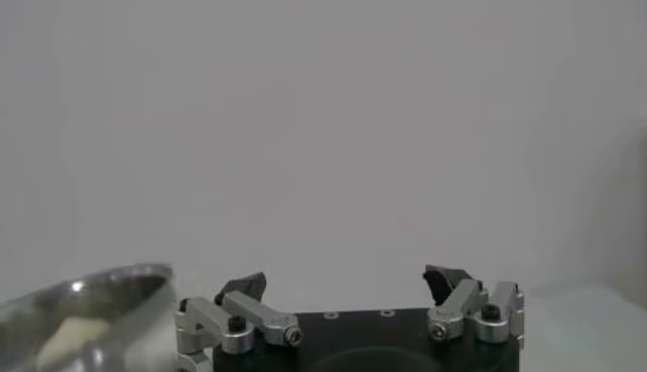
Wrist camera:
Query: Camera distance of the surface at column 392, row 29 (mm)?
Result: 560 mm
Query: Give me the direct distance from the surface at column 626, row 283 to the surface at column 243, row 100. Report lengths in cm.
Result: 66.8 cm
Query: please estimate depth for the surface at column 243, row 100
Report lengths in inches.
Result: 22.8 in
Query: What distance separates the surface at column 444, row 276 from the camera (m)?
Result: 0.202 m
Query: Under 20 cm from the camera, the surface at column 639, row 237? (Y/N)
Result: N
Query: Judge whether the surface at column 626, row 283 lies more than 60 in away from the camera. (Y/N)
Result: N
